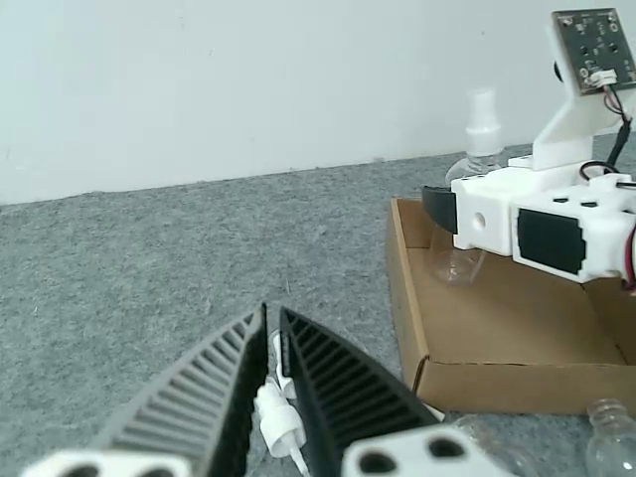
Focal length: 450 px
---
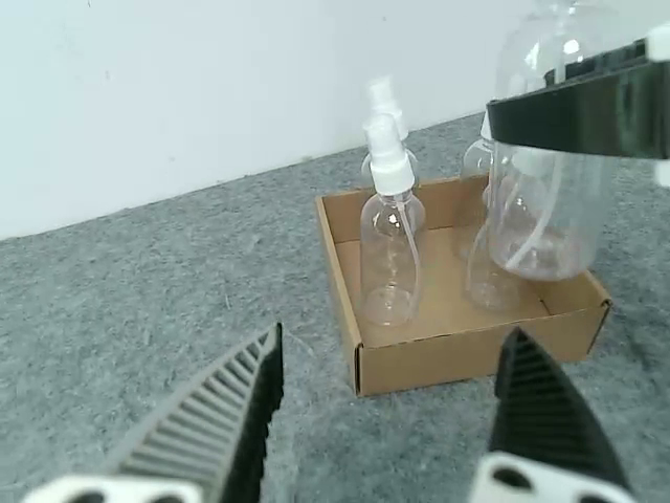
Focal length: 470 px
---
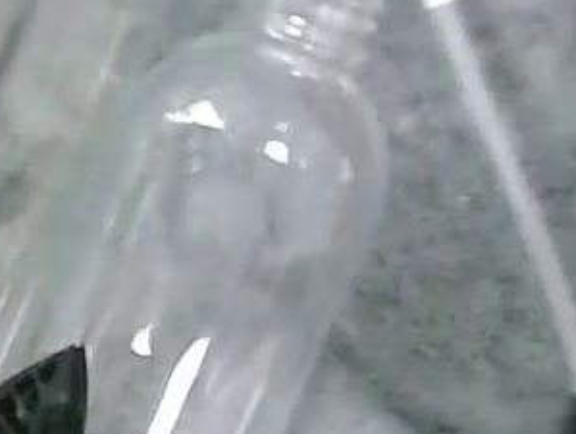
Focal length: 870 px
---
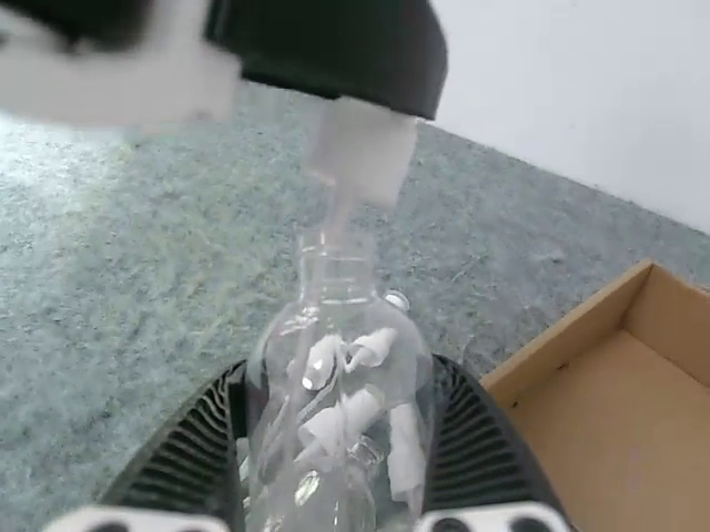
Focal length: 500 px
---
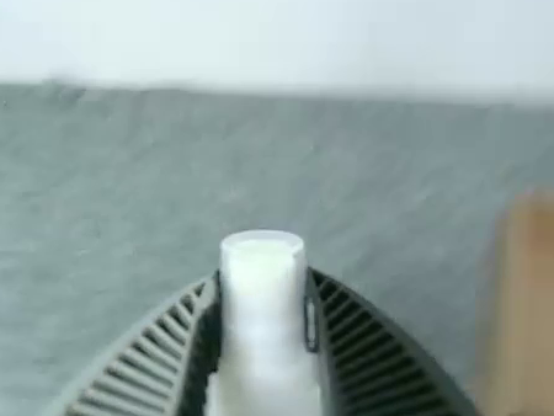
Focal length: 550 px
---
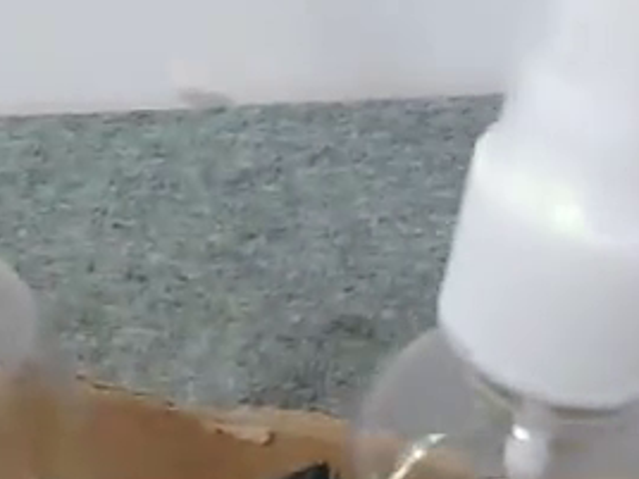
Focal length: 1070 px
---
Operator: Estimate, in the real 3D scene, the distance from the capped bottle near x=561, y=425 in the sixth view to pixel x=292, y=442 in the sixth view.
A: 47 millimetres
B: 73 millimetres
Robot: B
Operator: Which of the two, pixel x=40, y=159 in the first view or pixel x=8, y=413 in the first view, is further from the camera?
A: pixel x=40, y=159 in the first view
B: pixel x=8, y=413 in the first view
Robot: A
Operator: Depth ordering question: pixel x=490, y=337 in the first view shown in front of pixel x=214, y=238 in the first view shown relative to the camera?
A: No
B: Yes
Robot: B
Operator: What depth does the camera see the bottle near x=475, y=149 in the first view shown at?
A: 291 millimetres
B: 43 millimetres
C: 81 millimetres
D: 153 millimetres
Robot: A
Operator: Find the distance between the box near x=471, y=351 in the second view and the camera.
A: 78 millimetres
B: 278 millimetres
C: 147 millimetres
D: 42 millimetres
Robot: B
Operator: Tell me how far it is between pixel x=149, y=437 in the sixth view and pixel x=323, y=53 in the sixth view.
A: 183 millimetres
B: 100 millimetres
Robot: A
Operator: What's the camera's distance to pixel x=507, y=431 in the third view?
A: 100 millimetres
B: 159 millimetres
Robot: B
